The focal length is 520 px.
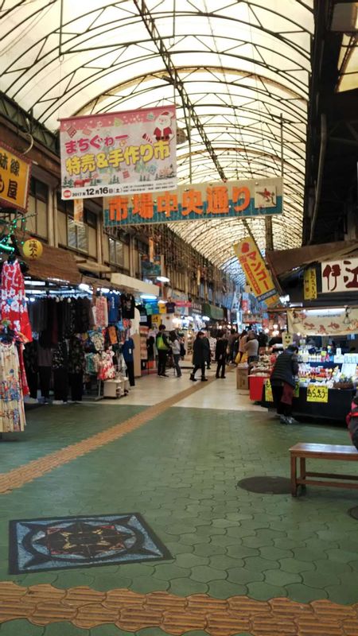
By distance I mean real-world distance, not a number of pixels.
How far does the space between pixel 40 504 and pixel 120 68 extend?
14.7 meters

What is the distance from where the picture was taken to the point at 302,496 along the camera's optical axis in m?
5.54

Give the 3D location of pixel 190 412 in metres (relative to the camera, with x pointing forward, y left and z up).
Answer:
(11.34, -0.25, -2.07)

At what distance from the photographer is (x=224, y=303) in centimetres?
5775

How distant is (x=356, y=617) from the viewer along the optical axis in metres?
3.09

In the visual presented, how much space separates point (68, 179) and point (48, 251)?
184 centimetres

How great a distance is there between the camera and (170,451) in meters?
7.54

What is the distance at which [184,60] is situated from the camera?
16.5 m

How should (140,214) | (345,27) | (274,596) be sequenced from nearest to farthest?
(274,596), (345,27), (140,214)

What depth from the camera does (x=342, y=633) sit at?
9.65 ft

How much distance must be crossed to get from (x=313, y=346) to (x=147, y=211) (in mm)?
5621

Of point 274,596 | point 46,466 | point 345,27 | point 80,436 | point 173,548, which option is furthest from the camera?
point 80,436

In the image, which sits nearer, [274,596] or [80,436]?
[274,596]

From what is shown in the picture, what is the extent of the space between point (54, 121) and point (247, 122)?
27.4ft

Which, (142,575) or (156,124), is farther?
(156,124)

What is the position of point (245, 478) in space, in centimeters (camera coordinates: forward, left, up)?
(616, -79, -191)

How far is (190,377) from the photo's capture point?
1894 cm

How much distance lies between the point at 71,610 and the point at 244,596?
1.10m

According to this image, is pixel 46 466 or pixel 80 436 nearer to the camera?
pixel 46 466

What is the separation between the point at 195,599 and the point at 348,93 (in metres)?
7.67

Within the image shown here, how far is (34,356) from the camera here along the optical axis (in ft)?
40.8

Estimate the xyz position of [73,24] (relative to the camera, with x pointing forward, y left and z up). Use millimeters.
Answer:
(13156, 2686, 7490)

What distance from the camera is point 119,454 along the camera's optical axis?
24.2ft
